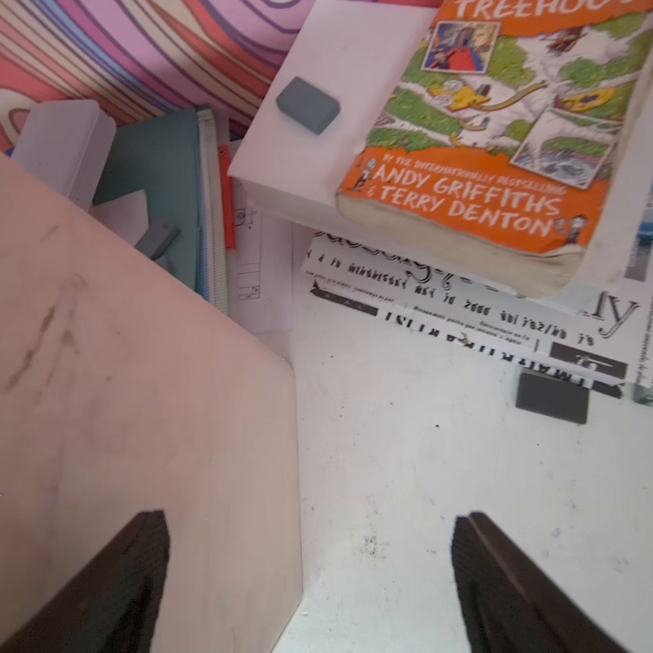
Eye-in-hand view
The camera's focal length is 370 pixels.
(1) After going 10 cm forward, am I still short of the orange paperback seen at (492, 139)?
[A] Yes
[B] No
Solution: A
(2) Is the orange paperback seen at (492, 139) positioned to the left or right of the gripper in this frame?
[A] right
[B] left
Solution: A
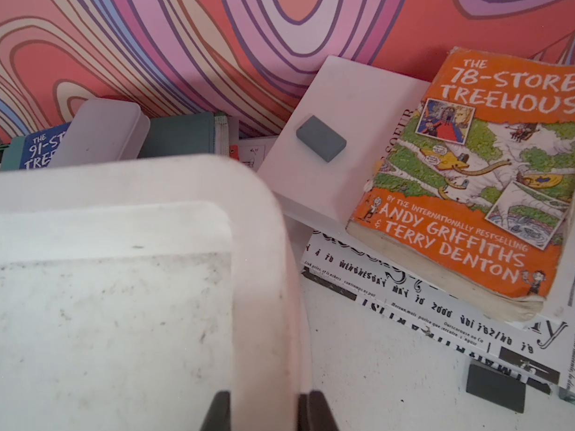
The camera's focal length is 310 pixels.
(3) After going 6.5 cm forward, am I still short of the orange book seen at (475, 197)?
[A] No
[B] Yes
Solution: B
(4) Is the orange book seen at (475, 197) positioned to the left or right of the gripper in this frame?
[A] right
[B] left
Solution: A
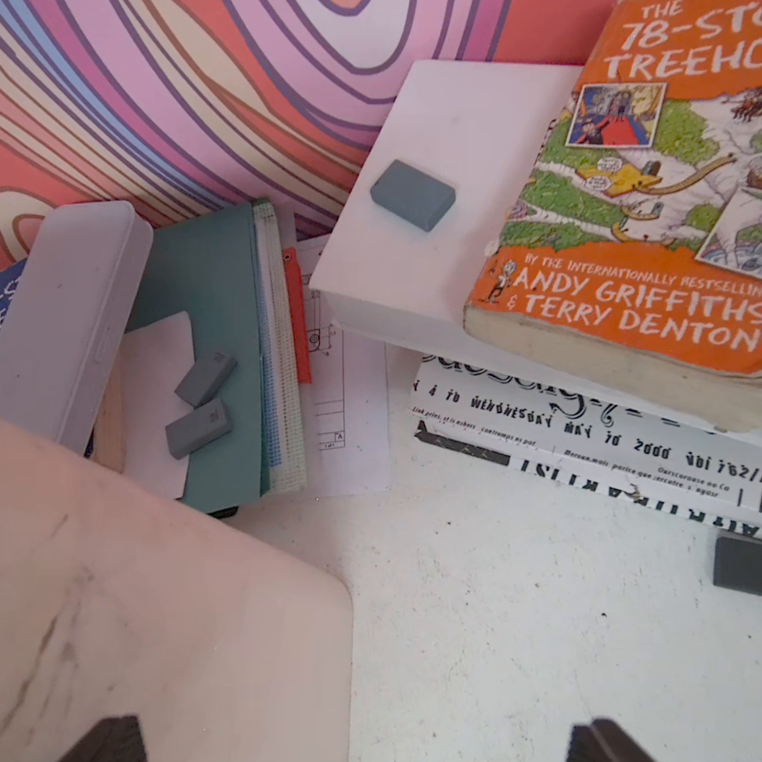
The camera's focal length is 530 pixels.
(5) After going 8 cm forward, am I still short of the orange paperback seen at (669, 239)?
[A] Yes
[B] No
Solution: A
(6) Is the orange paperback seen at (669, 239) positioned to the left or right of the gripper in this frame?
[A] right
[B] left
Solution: A
